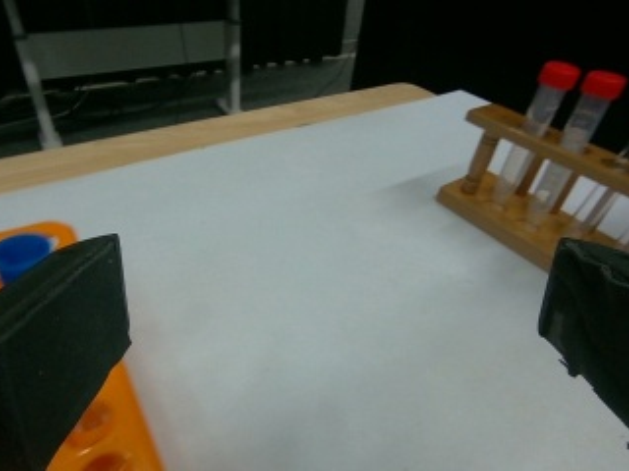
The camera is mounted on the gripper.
The estimated depth of the spot at (512, 391) from the camera is 24.1 cm.
Between the spot at (132, 367) and the spot at (390, 75), the nearer to the camera turns out to be the spot at (132, 367).
Comparing the spot at (309, 132) with the spot at (223, 77), the object at greater depth is the spot at (223, 77).
The z-distance from the camera to the spot at (427, 97) is 63.9 cm.
The spot at (34, 148) has a depth from the camera of 152.3 cm.
